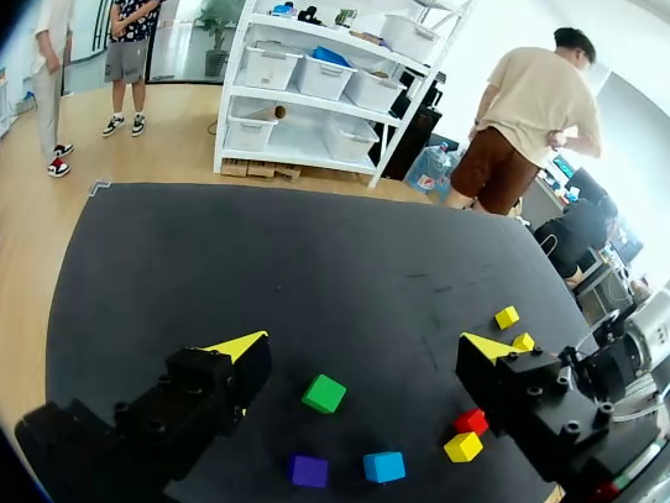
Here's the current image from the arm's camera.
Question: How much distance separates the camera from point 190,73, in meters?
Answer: About 2.241 m

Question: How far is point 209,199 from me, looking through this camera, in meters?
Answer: About 0.363 m

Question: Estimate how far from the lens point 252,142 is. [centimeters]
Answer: About 142.2 cm

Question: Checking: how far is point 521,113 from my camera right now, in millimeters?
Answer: About 895 mm

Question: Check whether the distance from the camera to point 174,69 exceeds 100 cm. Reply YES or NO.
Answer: YES

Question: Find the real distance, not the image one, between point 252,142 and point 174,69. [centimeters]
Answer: About 221.4 cm

